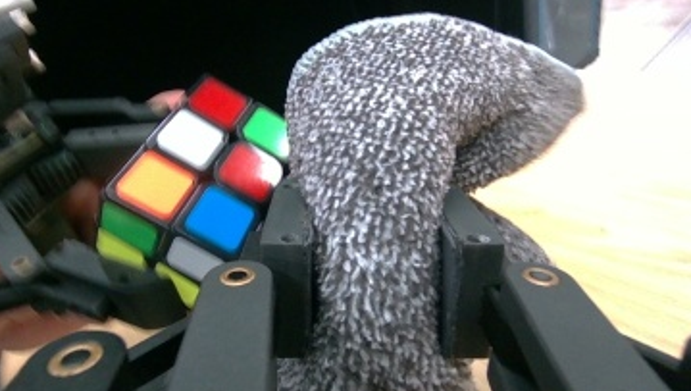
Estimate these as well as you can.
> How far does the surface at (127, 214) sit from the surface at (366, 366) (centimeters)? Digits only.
7.1
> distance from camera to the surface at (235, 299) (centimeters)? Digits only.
6.5
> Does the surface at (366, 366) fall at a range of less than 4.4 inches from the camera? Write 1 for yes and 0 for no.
1
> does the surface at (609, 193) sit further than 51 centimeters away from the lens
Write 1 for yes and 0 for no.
0
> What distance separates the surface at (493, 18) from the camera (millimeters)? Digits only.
1316
